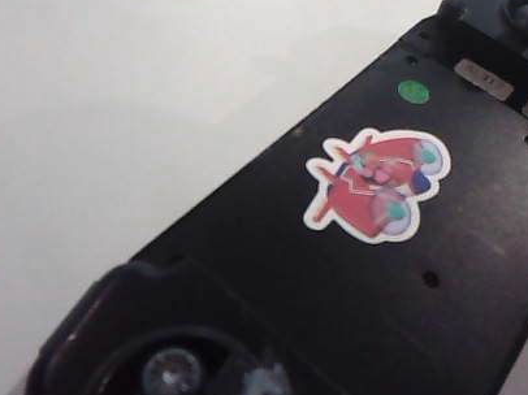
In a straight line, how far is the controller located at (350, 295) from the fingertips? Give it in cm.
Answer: about 4.6cm
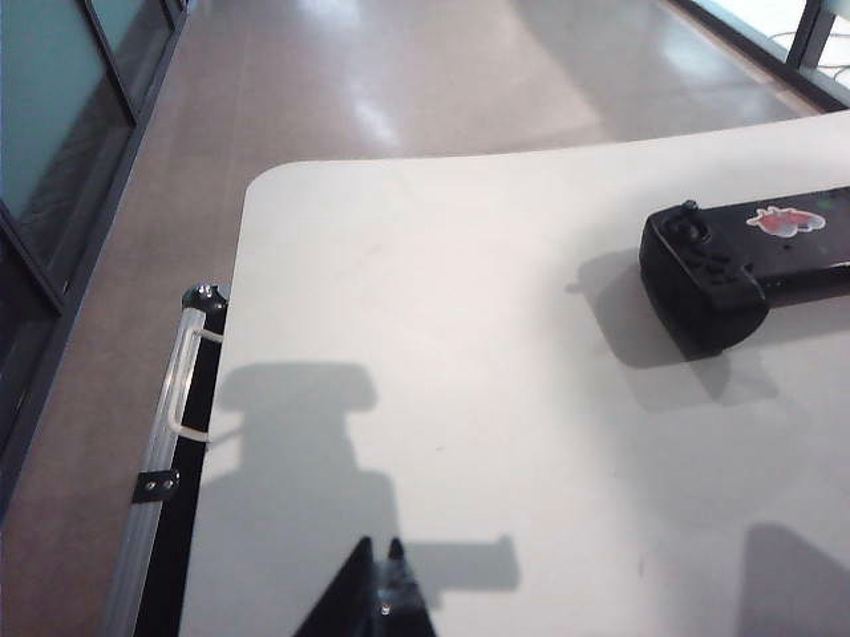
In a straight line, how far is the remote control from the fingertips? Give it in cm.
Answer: about 34.5cm
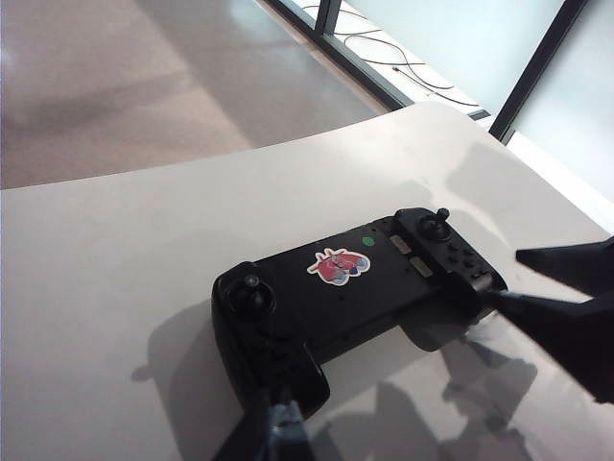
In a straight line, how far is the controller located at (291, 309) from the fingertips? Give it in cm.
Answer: about 19.2cm
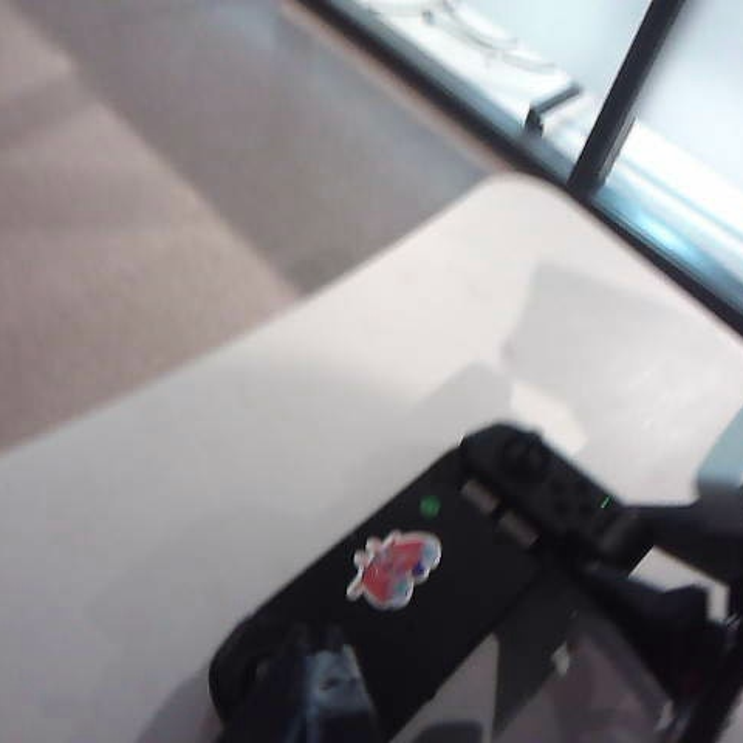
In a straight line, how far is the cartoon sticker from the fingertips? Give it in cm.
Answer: about 25.6cm
